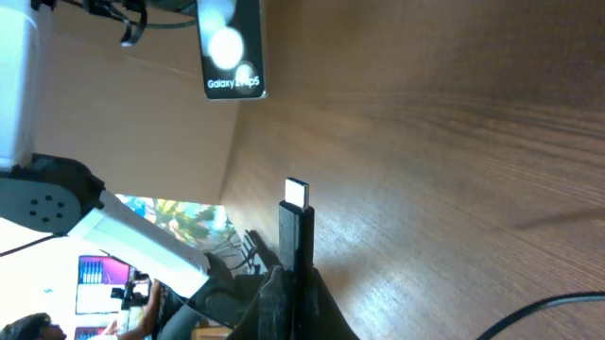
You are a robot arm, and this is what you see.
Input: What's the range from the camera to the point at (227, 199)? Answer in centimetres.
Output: About 96.9cm
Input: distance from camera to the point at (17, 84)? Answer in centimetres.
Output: About 30.8cm
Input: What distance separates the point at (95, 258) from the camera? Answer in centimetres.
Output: About 216.8cm
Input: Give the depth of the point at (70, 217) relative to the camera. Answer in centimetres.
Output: About 35.6cm
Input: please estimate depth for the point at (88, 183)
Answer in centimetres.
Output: About 38.5cm
